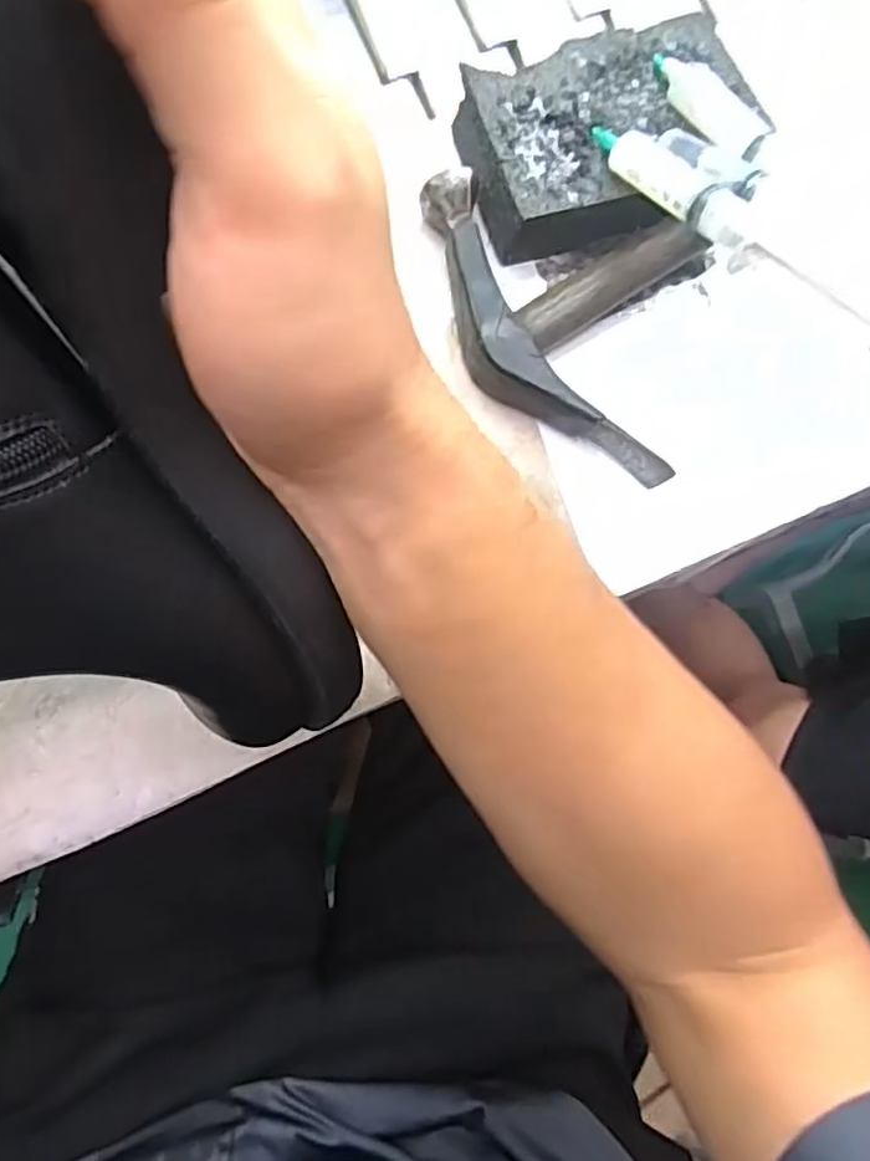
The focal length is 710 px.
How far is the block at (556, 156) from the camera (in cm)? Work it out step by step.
Edge pixels: (460, 162), (753, 95)
True size ≈ 14.2 cm
Size in the image = √((753 - 460)² + (162 - 95)²) = 301 px
Distance from the camera = focal length × true size / size in the image = 710 × 14.2 / 301 = 33.5 cm
